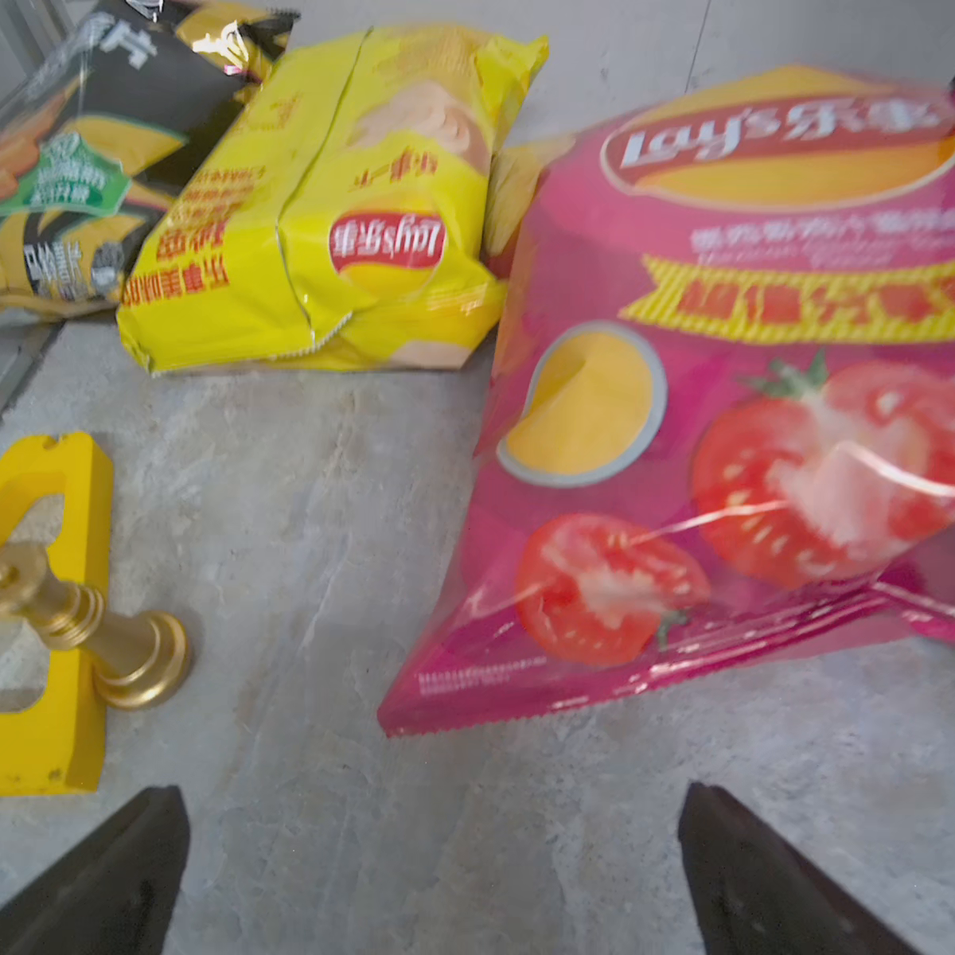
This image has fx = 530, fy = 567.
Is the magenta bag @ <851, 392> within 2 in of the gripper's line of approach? No
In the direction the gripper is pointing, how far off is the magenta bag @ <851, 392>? 0.035 m
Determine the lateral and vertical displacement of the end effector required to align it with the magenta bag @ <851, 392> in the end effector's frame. Right 0.077 m / up 0.059 m
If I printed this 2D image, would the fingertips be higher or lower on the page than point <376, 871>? Higher
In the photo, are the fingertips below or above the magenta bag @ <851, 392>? Below
